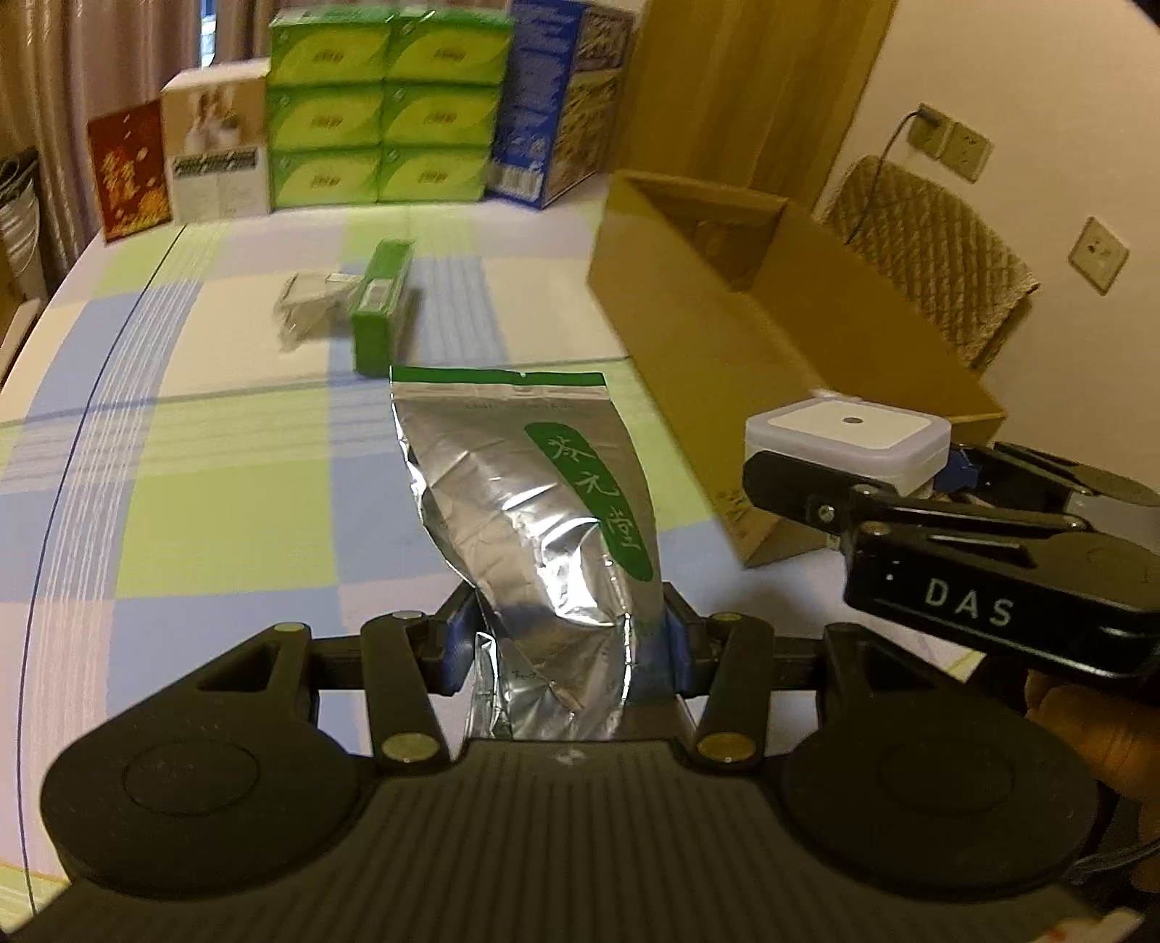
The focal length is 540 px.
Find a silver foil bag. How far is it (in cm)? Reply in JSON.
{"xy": [529, 489], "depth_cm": 13.6}
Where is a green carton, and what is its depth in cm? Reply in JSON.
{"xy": [449, 43], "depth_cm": 43.4}
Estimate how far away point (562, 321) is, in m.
0.477
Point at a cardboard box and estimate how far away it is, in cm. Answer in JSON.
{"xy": [739, 306], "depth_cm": 29.8}
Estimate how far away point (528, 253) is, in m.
0.548
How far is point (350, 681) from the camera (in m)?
0.090
